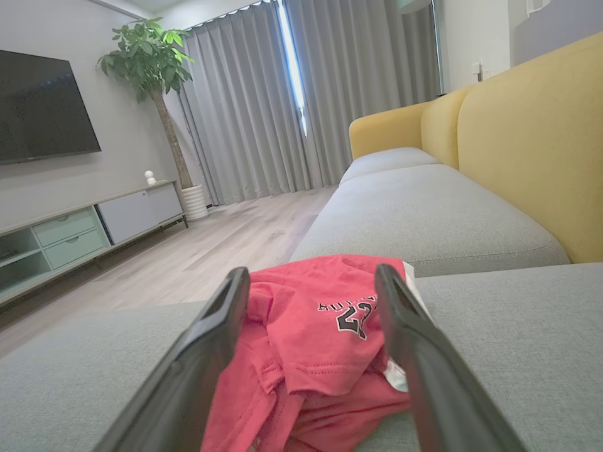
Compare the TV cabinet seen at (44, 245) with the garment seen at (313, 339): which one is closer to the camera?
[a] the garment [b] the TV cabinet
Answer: a
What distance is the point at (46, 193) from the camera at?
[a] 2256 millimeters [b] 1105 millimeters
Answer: a
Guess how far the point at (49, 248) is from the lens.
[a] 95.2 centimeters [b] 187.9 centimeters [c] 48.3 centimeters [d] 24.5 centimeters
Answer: b
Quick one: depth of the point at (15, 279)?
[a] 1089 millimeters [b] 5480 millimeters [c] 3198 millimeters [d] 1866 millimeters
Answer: d
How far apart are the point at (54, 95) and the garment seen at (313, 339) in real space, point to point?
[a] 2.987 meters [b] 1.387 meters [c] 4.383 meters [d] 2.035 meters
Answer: a
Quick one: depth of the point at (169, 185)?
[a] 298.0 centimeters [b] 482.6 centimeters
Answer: a
